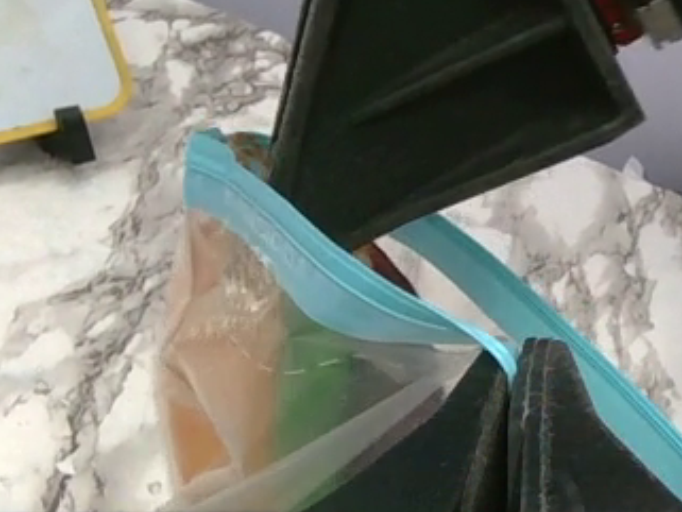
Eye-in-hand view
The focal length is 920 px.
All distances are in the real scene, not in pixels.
est. distance the point at 202,49 to the point at 353,338 ... 0.52 m.
relative depth the point at 349,302 wrt the point at 581,455 ... 0.09 m.
3D distance between the point at 336,66 and the point at 581,455 ... 0.10 m.
estimated 3D distance, the point at 349,302 to the point at 666,228 ... 0.52 m.
lens-to-point at 666,228 distance ... 0.64 m.
more distant of the point at 572,166 / the point at 336,66 ... The point at 572,166.
lens-to-point at 202,49 distance ... 0.67 m.
camera-to-point at 353,338 distance ... 0.18 m.
